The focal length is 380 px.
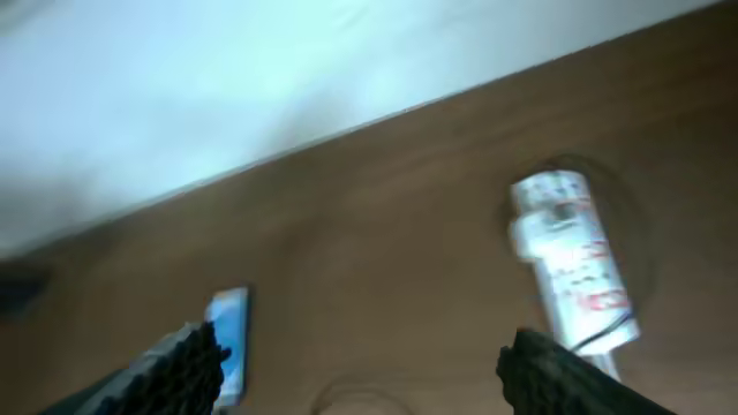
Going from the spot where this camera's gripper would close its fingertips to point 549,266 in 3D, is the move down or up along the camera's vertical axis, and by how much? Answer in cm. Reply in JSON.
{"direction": "down", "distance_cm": 3.3}

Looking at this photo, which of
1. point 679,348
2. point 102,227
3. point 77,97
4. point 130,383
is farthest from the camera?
point 102,227

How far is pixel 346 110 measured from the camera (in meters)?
0.61

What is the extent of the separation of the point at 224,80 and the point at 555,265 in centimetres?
49.5

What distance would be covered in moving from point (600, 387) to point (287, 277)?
1.803ft

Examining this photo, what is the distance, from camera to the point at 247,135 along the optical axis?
640mm

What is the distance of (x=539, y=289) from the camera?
1.424 feet

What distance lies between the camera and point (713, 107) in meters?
0.44

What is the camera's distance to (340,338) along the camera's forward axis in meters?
0.51

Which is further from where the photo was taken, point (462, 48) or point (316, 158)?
point (316, 158)

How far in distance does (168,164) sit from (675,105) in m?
0.79

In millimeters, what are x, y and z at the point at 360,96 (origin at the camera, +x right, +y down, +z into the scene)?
(-8, -171, 581)

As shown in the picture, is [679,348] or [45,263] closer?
[679,348]

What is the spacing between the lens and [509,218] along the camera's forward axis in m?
0.48

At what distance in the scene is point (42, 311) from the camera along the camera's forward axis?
795mm

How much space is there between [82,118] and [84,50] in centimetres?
14.2

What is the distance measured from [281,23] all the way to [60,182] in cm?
57.5

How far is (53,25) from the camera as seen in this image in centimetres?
44.5

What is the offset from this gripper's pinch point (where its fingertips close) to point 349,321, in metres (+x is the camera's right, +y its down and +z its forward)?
(-0.021, 0.122, 0.415)

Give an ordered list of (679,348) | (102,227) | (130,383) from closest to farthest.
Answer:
1. (130,383)
2. (679,348)
3. (102,227)

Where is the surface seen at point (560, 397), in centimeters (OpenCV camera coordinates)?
(3.7, 3.6, 7.0)

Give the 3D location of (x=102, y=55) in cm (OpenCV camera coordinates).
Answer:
(-34.4, -19.6, 48.4)

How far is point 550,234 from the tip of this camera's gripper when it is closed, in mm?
361

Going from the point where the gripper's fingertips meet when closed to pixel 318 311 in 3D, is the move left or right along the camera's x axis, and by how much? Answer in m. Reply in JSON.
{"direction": "left", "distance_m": 0.067}

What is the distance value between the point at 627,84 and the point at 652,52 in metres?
0.06

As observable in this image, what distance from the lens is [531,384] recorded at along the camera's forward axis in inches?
3.24

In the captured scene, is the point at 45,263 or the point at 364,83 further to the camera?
the point at 45,263
